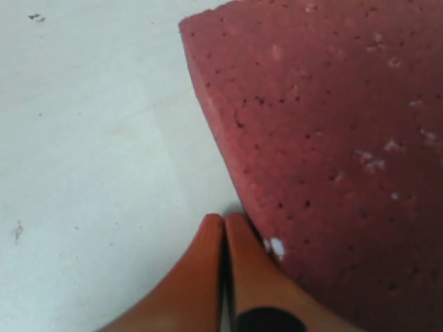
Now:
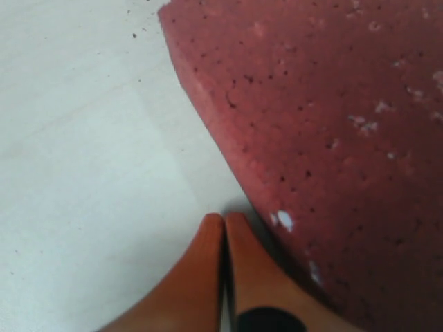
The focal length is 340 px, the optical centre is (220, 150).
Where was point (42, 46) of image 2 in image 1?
[149, 37]
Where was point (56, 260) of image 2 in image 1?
[154, 240]
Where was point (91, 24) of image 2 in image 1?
hidden
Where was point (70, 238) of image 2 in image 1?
[168, 221]
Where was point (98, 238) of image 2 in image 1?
[195, 223]
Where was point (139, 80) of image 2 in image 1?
hidden
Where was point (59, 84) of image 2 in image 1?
[164, 73]
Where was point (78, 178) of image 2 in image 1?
[178, 164]
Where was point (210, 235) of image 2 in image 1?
on the gripper
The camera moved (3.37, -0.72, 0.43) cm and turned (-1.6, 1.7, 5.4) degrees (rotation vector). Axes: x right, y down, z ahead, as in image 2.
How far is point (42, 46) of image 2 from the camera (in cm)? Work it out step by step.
Same point in image 1: (149, 37)
Lens distortion: small
Without the rotation = (149, 37) rotated by (1.6, -1.7, -5.4) degrees = (127, 33)
Shift in x = 127 - 42 = 85 px
Pixels from centre = 127 - 220 = -93 px
Depth = (focal length × move right - pixels from centre × move ahead) / shift = (340 × 3.37 - (-93) × 0.43) / 85 = (1145.8 - (-39.99)) / 85 = 1185.79 / 85 = 14.0 cm
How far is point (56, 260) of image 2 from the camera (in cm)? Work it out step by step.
Same point in image 1: (154, 240)
Lens distortion: small
Without the rotation = (154, 240) rotated by (1.6, -1.7, -5.4) degrees = (152, 237)
Shift in x = 152 - 56 = 96 px
Pixels from centre = 152 - 220 = -68 px
Depth = (focal length × move right - pixels from centre × move ahead) / shift = (340 × 3.37 - (-68) × 0.43) / 96 = (1145.8 - (-29.24)) / 96 = 1175.04 / 96 = 12.2 cm
